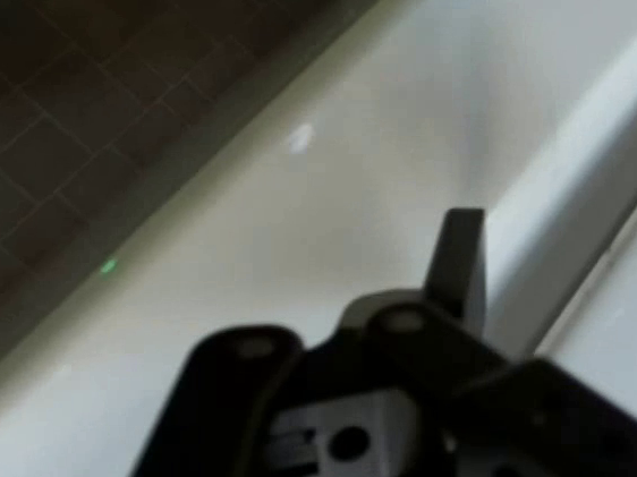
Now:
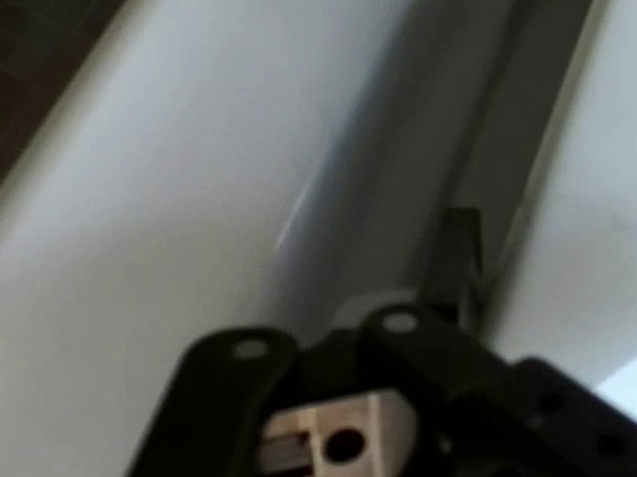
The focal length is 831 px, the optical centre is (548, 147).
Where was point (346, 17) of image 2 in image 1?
[592, 36]
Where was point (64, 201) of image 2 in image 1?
[322, 132]
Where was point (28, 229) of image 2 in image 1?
[287, 149]
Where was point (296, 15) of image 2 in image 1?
[552, 22]
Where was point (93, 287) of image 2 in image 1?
[323, 219]
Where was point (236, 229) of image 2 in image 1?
[451, 204]
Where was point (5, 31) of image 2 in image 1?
out of view
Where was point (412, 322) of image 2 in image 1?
on the gripper
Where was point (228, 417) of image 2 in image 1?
on the gripper
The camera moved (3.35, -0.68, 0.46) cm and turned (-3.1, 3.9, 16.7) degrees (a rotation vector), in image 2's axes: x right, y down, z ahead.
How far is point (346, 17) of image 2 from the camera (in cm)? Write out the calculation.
In image 1: (592, 36)
Lens distortion: small
With the camera's turn undone = (592, 36) rotated by (3.1, -3.9, -16.7) degrees = (496, -9)
Parallax in x = 496 − 346 = 150 px
Pixels from centre = 496 − 548 = -52 px
Depth = (focal length × move right − pixels from centre × move ahead) / parallax = (831 × 3.35 − (-52) × 0.46) / 150 = (2783.85 − (-23.92)) / 150 = 2807.77 / 150 = 18.7 cm
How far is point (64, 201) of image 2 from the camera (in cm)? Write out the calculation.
In image 1: (322, 132)
Lens distortion: small
With the camera's turn undone = (322, 132) rotated by (3.1, -3.9, -16.7) degrees = (260, 162)
Parallax in x = 260 − 64 = 196 px
Pixels from centre = 260 − 548 = -288 px
Depth = (focal length × move right − pixels from centre × move ahead) / parallax = (831 × 3.35 − (-288) × 0.46) / 196 = (2783.85 − (-132.48)) / 196 = 2916.33 / 196 = 14.9 cm
